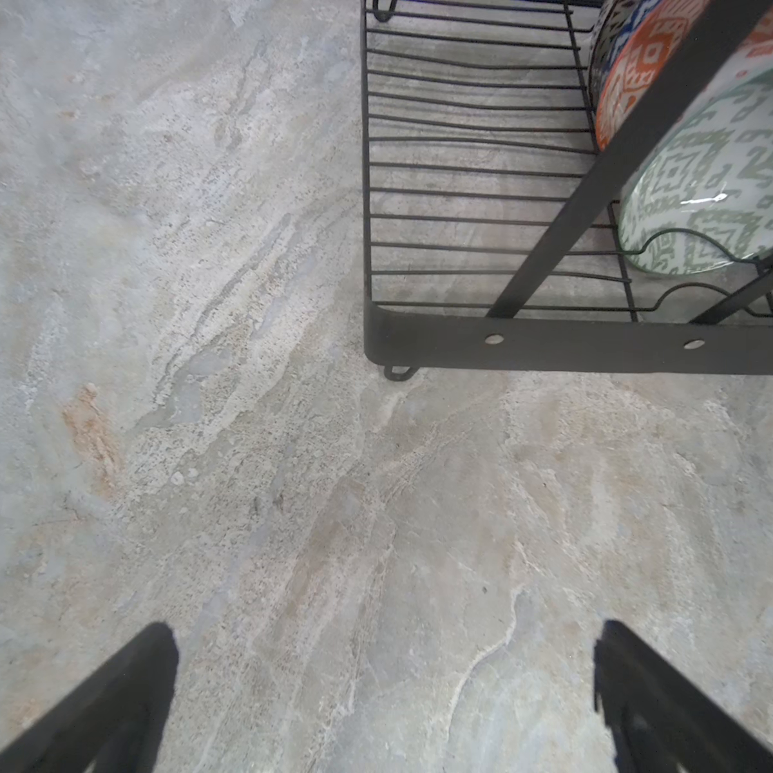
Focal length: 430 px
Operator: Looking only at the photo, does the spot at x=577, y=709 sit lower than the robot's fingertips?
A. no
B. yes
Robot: B. yes
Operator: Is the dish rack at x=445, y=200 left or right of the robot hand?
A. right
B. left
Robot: A. right
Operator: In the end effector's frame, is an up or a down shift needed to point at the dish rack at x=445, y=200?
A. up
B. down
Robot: A. up
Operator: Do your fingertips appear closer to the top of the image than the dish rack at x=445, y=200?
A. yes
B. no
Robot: B. no
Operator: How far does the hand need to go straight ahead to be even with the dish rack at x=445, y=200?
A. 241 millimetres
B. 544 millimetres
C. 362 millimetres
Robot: A. 241 millimetres
